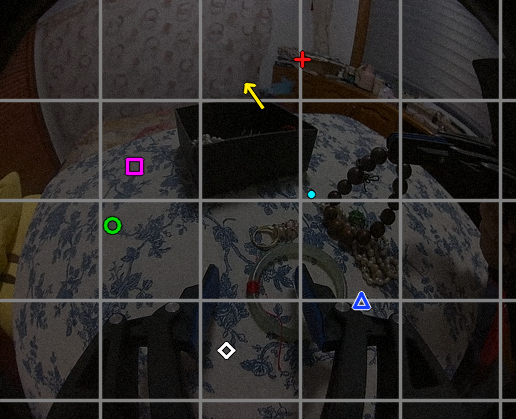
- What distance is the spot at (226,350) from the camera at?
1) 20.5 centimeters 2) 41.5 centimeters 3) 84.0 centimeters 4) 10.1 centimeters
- 4
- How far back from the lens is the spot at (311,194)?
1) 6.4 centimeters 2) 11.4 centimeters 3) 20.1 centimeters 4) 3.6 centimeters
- 3
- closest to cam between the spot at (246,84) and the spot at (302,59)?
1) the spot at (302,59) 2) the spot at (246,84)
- 1
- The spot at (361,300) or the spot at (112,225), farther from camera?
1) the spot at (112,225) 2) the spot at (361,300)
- 1
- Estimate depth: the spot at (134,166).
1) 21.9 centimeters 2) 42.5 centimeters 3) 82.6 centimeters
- 1
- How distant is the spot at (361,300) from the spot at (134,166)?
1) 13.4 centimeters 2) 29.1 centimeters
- 2
